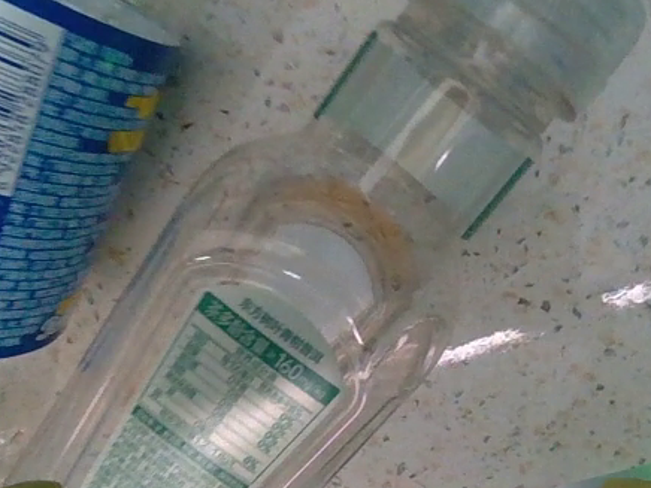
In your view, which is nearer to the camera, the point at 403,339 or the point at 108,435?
the point at 108,435

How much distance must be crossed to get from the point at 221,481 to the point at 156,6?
4.48 inches

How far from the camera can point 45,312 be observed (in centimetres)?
13.1

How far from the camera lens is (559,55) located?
0.136 meters

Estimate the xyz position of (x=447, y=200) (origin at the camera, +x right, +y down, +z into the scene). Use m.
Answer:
(0.030, -0.011, 0.147)

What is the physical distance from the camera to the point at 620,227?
141 millimetres

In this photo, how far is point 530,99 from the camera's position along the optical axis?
138 mm

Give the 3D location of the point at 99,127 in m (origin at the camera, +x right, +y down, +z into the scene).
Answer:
(-0.044, -0.023, 0.115)

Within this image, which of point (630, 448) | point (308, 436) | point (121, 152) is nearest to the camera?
point (308, 436)

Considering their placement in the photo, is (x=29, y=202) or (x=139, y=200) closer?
(x=29, y=202)

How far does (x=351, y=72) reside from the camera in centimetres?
14.4

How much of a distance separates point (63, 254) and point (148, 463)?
1.92 inches

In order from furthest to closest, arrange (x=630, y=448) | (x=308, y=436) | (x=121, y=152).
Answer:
(x=630, y=448)
(x=121, y=152)
(x=308, y=436)

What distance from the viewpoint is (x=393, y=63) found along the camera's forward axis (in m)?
0.142

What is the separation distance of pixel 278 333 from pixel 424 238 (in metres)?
0.062

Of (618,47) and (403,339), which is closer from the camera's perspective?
(618,47)

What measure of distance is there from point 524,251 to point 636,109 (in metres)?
0.040

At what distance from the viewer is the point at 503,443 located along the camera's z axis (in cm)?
15.9

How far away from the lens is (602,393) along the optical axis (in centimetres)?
15.1

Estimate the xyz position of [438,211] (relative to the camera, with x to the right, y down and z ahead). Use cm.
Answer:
(2.8, -0.8, 14.8)

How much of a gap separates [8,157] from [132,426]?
55 millimetres

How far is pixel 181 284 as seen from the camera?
0.105 meters

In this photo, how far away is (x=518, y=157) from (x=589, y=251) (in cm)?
2.9
